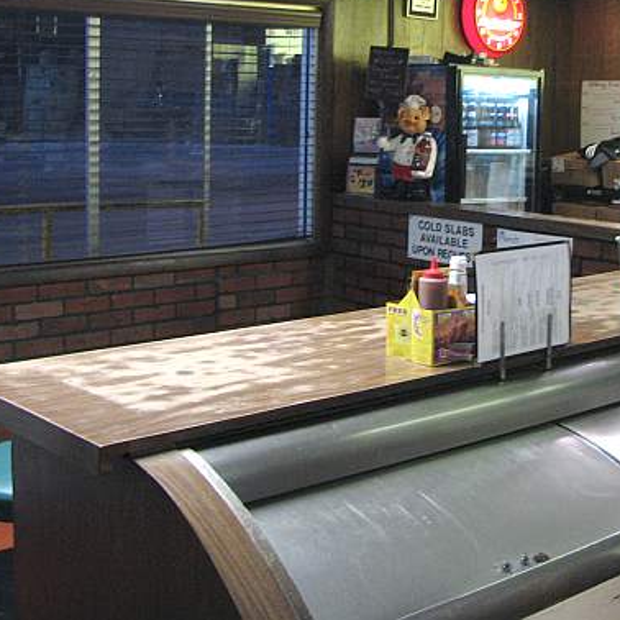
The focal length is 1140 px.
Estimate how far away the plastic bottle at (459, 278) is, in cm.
226.4
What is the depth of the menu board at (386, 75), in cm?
614.1
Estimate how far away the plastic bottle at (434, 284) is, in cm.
223.6
